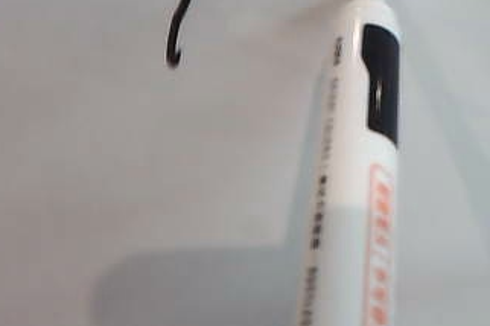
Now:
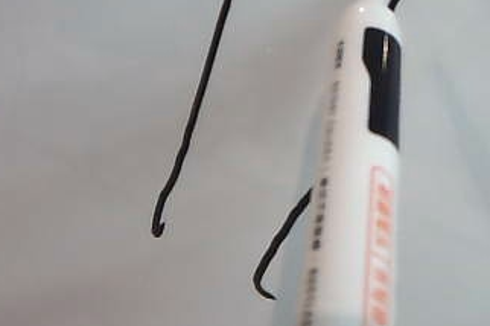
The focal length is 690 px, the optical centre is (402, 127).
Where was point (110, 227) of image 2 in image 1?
[101, 53]
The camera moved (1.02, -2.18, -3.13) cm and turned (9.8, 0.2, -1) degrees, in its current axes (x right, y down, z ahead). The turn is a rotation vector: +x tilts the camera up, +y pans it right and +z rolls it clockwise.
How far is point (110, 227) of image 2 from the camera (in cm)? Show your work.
Same point in image 1: (101, 53)
Lens distortion: small
Without the rotation = (101, 53) rotated by (-9.8, -0.2, 1) degrees = (100, 166)
Shift in y = 166 − 227 = -61 px
Pixels from centre = 166 − 127 = 39 px
Depth = (focal length × move down − pixels from centre × move ahead) / shift = (690 × (-2.18) − 39 × (-3.13)) / (-61) = (-1504.2 − (-122.07)) / (-61) = -1382.13 / (-61) = 22.7 cm
